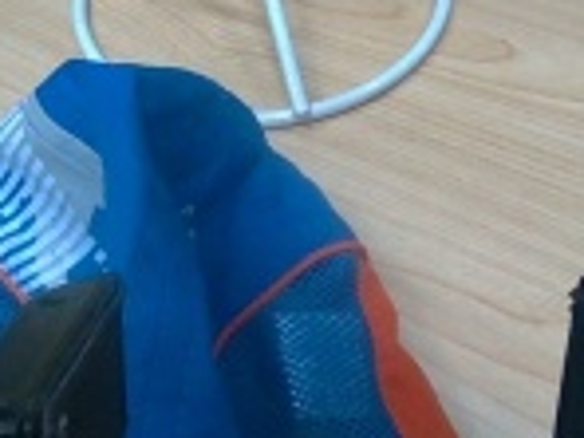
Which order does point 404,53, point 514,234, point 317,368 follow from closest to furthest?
point 317,368
point 514,234
point 404,53

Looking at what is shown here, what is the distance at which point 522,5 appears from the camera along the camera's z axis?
31.7cm

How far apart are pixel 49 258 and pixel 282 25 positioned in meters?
0.131

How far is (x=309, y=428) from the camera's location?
0.177 meters

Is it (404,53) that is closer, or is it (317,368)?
(317,368)

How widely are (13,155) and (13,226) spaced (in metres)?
0.017

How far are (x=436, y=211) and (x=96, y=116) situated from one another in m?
0.118

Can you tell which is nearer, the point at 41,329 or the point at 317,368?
the point at 41,329

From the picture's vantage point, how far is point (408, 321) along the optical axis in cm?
24.4

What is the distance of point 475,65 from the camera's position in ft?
0.987

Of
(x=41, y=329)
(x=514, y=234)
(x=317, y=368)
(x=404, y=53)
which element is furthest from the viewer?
(x=404, y=53)

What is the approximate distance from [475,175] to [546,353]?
0.208 ft

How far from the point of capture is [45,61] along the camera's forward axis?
31.2cm

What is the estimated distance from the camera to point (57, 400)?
0.240 feet

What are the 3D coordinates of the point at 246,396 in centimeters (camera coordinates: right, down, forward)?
(-1.0, 3.9, 18.4)

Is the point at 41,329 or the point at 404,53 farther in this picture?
the point at 404,53

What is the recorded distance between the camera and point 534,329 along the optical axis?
0.792 feet

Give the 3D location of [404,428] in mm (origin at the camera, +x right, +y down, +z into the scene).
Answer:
(24, 45, 180)

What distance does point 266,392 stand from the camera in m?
0.184

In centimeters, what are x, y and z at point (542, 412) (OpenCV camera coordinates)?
(6.7, 5.2, 22.7)

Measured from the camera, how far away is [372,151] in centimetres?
28.0

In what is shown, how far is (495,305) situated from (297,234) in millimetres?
71
